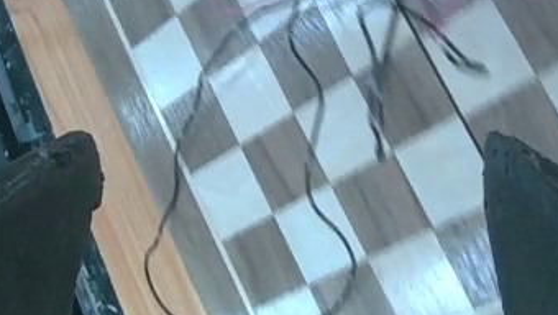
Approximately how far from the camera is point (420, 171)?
0.25m

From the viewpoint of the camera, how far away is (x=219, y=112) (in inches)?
11.49

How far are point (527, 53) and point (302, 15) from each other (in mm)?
84

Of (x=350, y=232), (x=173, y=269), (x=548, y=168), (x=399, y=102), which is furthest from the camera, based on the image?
(x=173, y=269)

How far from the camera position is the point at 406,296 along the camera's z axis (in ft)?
0.86

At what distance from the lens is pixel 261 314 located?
299mm

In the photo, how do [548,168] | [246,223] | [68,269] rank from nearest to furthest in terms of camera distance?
[548,168] → [68,269] → [246,223]

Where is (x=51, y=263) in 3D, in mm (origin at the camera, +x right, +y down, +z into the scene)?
(-40, 18, 128)

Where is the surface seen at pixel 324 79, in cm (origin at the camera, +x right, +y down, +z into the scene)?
(1.7, -2.9, 26.2)

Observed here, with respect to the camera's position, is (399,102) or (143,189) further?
(143,189)

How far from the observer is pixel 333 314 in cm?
28.0

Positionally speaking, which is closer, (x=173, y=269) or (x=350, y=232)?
(x=350, y=232)

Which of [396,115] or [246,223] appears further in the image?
[246,223]

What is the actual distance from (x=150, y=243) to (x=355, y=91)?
0.500ft

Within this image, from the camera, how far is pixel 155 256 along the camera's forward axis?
0.36 m

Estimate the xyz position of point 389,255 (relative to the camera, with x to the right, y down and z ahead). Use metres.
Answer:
(0.041, 0.035, 0.262)

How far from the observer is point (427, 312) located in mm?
259

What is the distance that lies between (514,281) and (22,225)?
8.2 centimetres

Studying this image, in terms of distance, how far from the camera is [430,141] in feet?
0.80

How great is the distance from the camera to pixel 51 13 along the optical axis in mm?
368

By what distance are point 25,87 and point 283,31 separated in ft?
0.63

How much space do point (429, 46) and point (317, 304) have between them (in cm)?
11.1

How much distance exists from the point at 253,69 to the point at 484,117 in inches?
3.68
